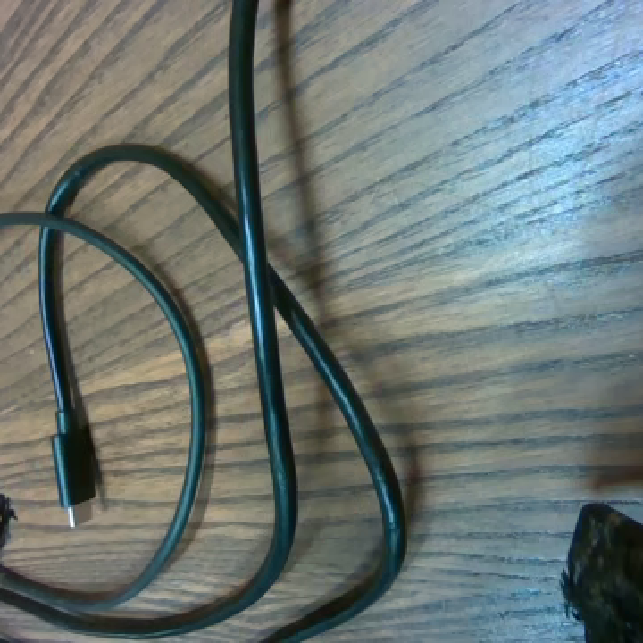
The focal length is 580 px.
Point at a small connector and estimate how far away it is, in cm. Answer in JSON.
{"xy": [72, 445], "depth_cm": 18.4}
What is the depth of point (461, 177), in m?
0.113
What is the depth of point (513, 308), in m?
0.112
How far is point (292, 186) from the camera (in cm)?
13.2
